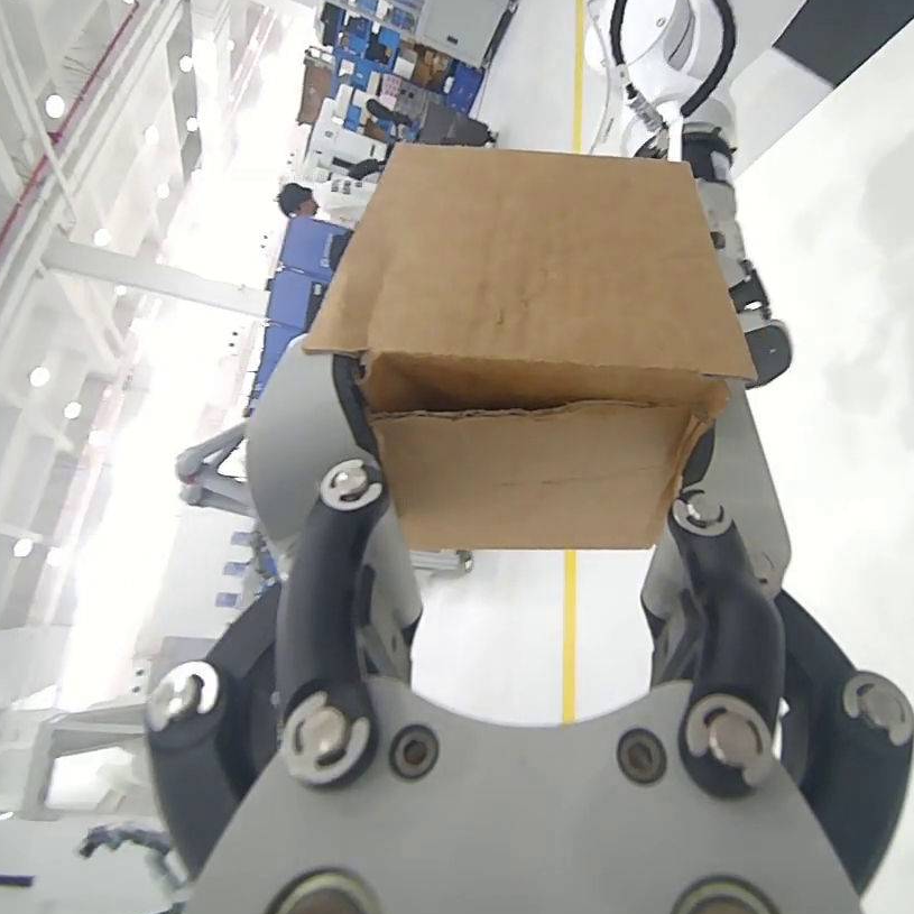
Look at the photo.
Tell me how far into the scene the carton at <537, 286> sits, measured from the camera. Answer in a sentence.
From the viewpoint of this photo, the carton at <537, 286> is 4.3 in away.

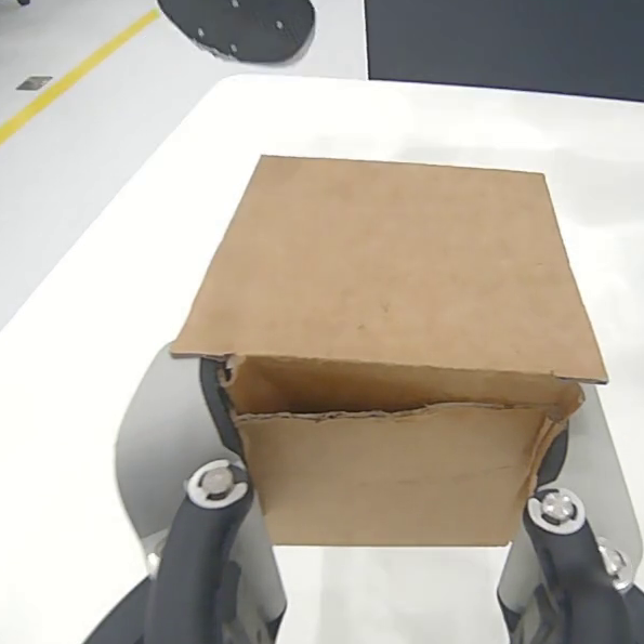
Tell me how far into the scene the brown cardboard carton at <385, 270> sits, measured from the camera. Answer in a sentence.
From the viewpoint of this photo, the brown cardboard carton at <385, 270> is 4.5 in away.

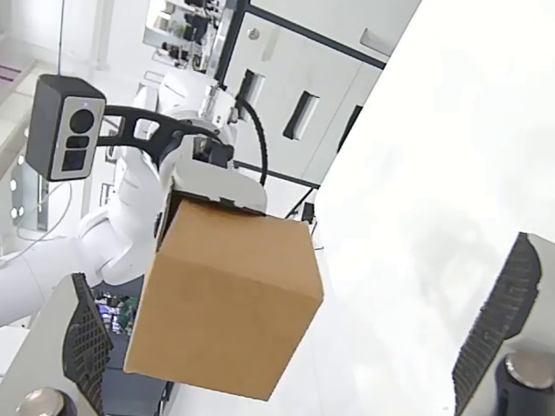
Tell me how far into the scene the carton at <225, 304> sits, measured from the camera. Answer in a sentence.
From the viewpoint of this photo, the carton at <225, 304> is 7.9 in away.

